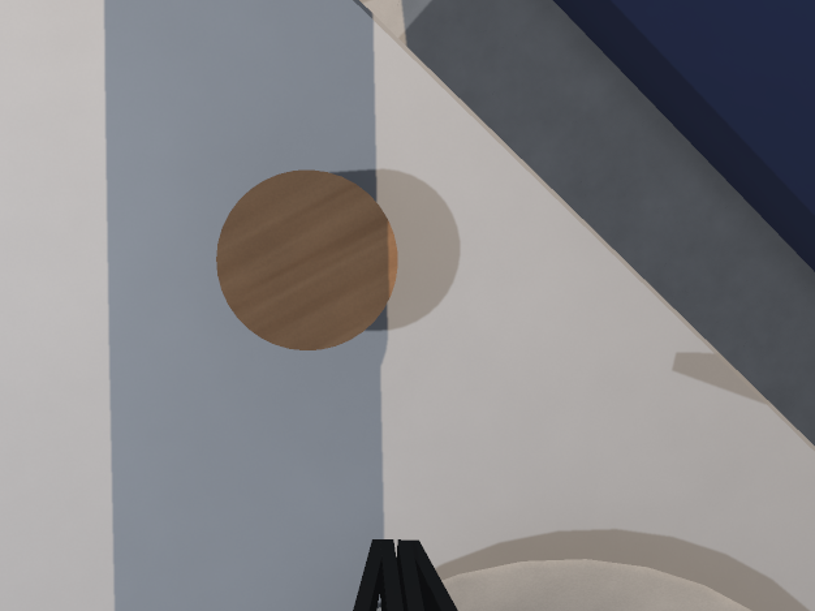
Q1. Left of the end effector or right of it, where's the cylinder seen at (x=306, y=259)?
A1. left

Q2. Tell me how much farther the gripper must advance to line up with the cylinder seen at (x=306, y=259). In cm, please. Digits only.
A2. 10.4

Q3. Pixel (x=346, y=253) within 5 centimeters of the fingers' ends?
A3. no

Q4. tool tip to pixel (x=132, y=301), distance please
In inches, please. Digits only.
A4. 6.0

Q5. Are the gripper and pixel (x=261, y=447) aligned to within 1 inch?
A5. no

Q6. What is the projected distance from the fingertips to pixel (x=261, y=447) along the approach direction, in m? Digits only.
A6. 0.123

